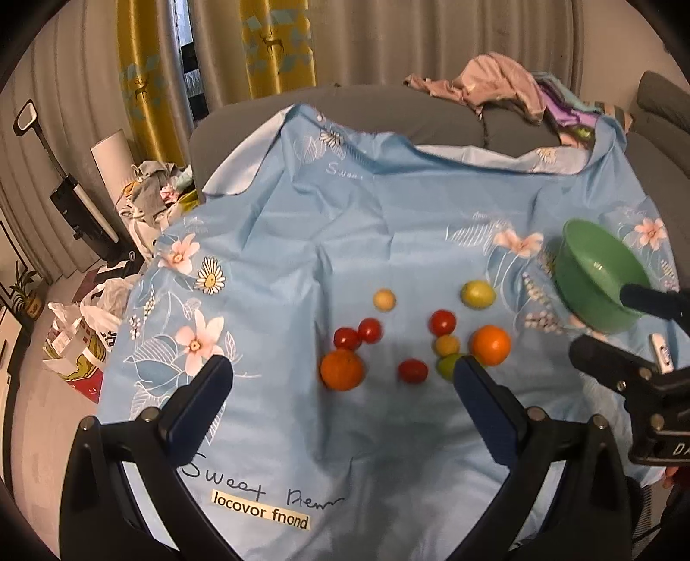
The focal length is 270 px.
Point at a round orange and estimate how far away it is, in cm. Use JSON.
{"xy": [341, 369], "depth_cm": 23.3}
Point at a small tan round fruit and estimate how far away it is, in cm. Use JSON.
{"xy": [384, 298], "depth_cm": 30.8}
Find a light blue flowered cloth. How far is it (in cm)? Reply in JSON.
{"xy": [317, 215], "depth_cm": 45.9}
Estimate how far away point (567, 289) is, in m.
0.278
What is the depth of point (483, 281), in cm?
29.8
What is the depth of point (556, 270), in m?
0.315
